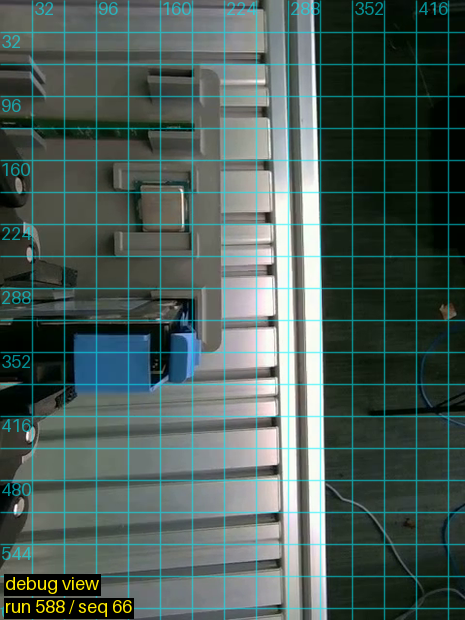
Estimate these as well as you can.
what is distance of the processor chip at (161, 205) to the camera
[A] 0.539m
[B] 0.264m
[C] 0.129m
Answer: B
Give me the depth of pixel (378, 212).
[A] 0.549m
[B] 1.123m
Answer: B
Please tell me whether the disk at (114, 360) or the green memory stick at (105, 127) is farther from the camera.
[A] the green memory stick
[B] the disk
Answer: A
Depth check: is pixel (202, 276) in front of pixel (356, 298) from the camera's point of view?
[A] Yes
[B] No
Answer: A
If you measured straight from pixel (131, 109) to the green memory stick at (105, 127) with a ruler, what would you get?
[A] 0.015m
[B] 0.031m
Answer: B
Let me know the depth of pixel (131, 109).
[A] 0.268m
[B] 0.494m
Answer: A
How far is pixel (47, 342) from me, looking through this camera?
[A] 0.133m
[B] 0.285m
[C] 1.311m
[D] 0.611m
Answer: A
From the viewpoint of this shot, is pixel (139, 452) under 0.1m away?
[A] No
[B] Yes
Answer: A
